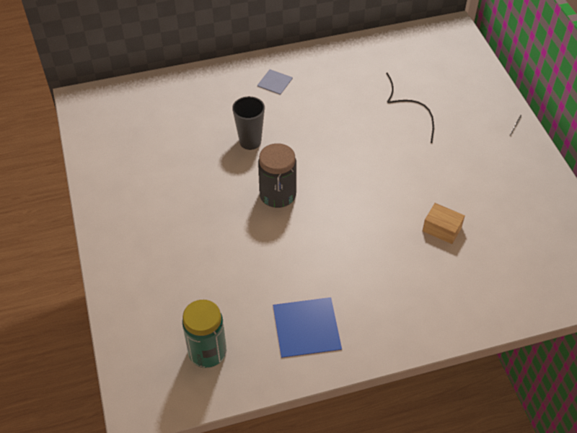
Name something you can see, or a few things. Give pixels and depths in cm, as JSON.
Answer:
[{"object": "tile", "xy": [275, 81], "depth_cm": 184.6}]

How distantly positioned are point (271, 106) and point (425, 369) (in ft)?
2.275

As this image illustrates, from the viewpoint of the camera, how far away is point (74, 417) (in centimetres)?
228.0

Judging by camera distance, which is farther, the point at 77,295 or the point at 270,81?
the point at 77,295

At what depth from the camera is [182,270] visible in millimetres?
1536

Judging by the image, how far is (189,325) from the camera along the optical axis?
1.318 metres

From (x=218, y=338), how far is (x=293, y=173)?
0.376 meters

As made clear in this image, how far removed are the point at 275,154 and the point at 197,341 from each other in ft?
1.350

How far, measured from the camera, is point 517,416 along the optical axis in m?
2.280

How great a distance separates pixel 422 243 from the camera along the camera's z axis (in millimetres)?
1573

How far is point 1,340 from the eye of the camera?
7.971 feet

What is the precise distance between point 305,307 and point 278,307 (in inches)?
1.96

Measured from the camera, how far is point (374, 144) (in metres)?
1.733

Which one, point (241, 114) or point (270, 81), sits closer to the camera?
point (241, 114)

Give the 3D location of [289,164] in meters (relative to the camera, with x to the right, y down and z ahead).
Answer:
(0.002, -0.097, 1.541)

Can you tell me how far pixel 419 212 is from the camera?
5.315 ft

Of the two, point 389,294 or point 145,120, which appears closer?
point 389,294

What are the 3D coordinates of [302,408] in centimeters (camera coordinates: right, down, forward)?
(4.0, 54.1, 229.5)
